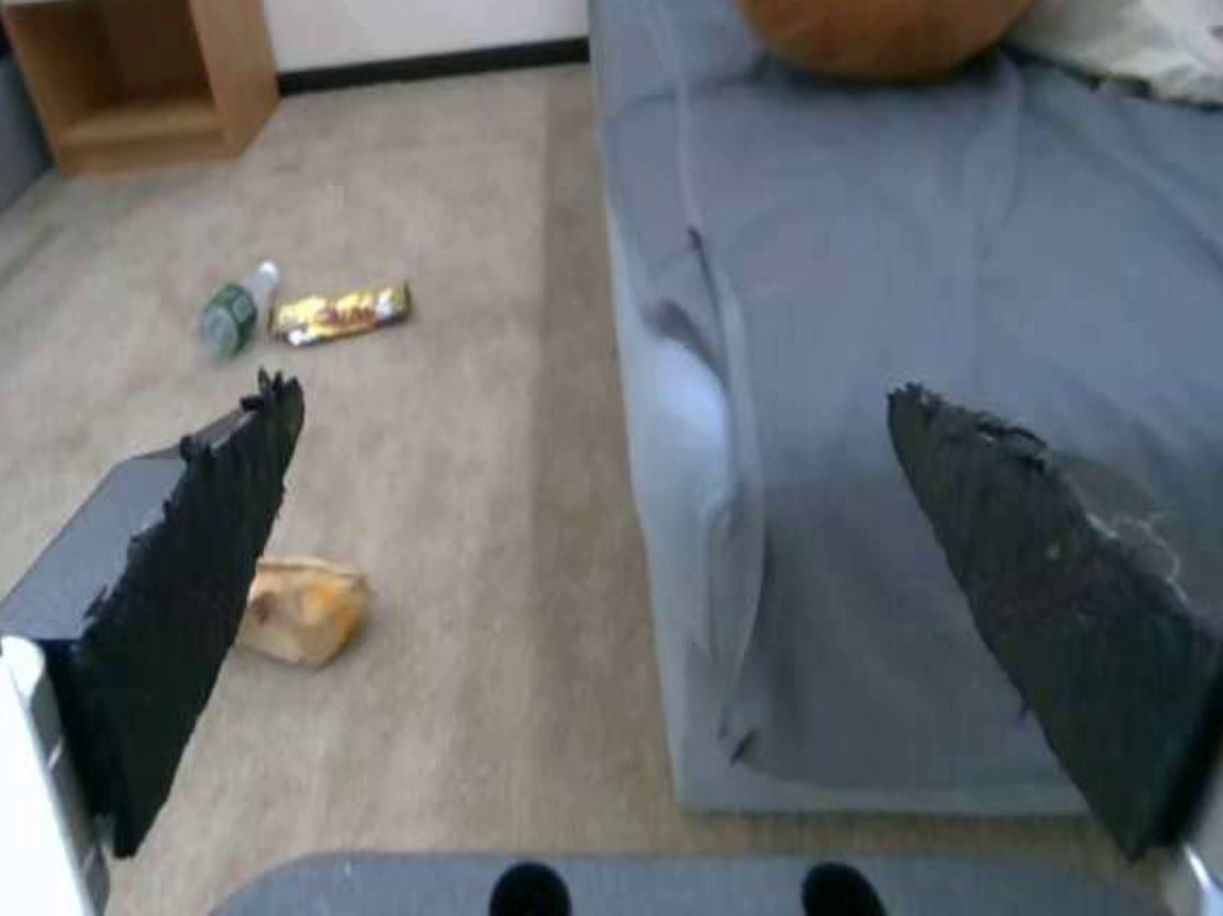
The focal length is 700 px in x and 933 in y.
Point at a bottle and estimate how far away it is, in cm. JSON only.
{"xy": [231, 318], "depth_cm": 98.5}
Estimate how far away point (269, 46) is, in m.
1.70
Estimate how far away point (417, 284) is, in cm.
110.1
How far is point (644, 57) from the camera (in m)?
0.68
